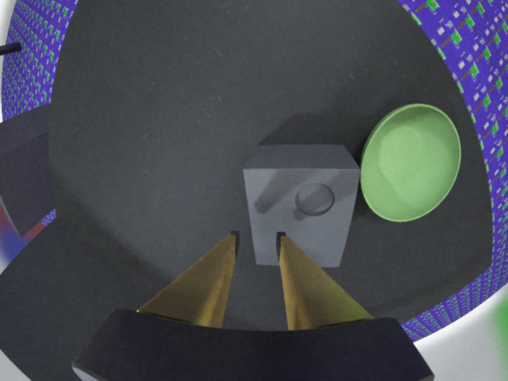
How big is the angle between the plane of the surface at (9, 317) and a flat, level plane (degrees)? about 90 degrees
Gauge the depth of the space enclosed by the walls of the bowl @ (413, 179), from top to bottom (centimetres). about 3.2 cm
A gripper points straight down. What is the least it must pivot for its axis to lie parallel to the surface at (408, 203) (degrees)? about 40 degrees
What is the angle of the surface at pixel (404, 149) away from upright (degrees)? about 90 degrees
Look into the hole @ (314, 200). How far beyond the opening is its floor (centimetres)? about 0.4 cm
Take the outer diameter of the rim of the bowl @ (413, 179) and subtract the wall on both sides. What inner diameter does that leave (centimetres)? about 11.6 cm
